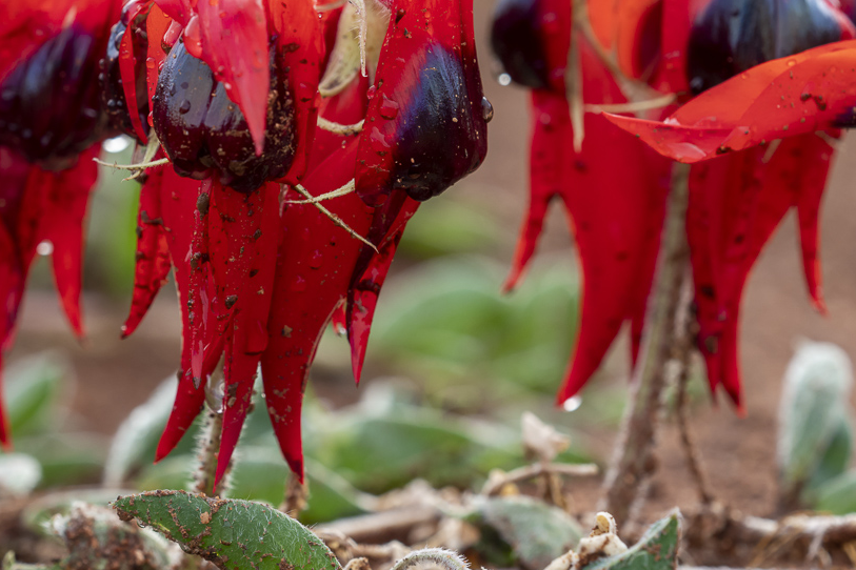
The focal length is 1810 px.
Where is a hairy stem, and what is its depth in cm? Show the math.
Position in the image: (652, 359)
Endpoints: (621, 516), (689, 166)
Apparent size = sqrt((689 - 621)**2 + (516 - 166)**2) = 357 px
Real size ~ 5.5 cm
Depth = focal length * real size / apparent size = 1810 * 5.5 / 357 = 27.9 cm
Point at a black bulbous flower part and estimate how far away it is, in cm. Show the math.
Position in the image: (436, 126)
Endpoints: (424, 200), (446, 48)
Apparent size = sqrt((446 - 424)**2 + (200 - 48)**2) = 154 px
Real size ~ 1.8 cm
Depth = focal length * real size / apparent size = 1810 * 1.8 / 154 = 21.2 cm
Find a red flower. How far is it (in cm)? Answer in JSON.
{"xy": [300, 113], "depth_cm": 20.4}
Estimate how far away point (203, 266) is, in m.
0.211
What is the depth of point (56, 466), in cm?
34.3
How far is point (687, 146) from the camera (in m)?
0.220
